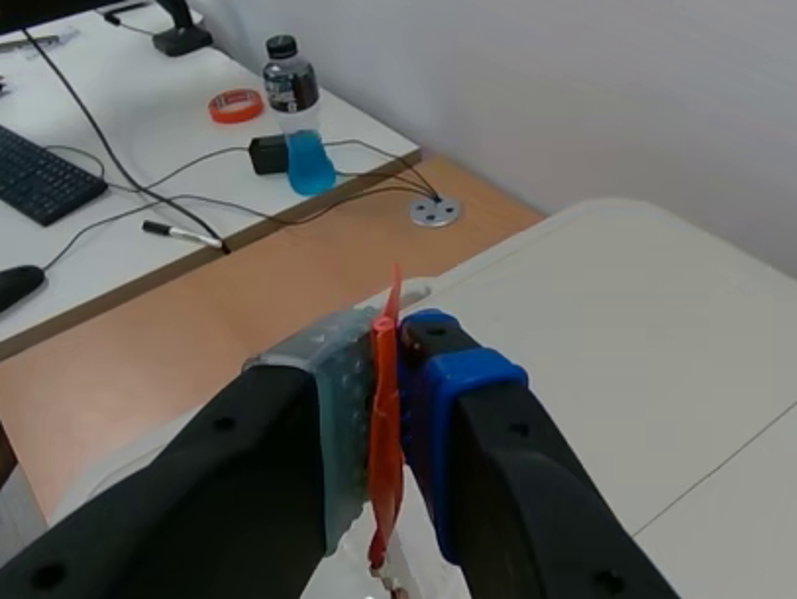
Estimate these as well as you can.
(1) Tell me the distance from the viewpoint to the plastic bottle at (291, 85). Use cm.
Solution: 102.0 cm
